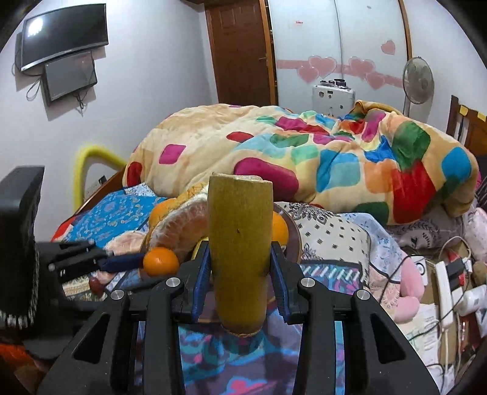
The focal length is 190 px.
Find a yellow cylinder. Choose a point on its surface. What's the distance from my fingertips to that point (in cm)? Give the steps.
Where the fingertips would meet: pixel (239, 253), depth ≈ 12.9 cm
Yellow cylinder: pixel (239, 200), depth ≈ 9.2 cm
Forward = object depth - fingertip depth = 9.2 - 12.9 = -3.7 cm
Right of the fingertips ≈ 0.0 cm
Down from the fingertips ≈ -3.7 cm
Total distance = √(forward² + right² + down²) = √((-3.7)² + 0.0² + (-3.7)²) = 5.2 cm
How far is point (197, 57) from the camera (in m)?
1.956
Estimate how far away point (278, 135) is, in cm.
60.6
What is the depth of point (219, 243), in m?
0.100
